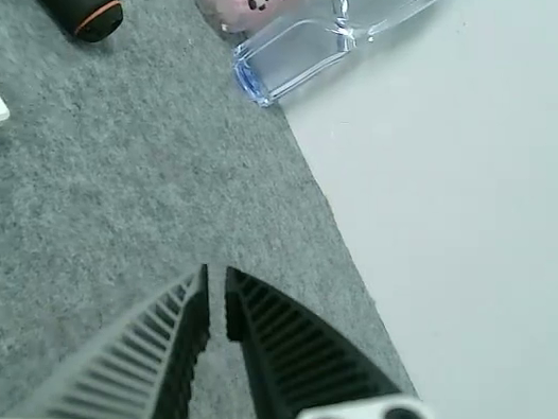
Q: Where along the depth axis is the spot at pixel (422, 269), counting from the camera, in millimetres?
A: 471 millimetres
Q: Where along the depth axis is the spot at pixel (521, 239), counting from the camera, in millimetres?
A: 431 millimetres
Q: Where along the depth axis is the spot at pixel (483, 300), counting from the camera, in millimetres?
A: 455 millimetres
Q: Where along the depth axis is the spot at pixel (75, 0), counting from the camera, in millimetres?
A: 252 millimetres
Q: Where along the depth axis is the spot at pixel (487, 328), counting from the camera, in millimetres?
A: 459 millimetres
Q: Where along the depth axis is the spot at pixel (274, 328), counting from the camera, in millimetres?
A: 106 millimetres
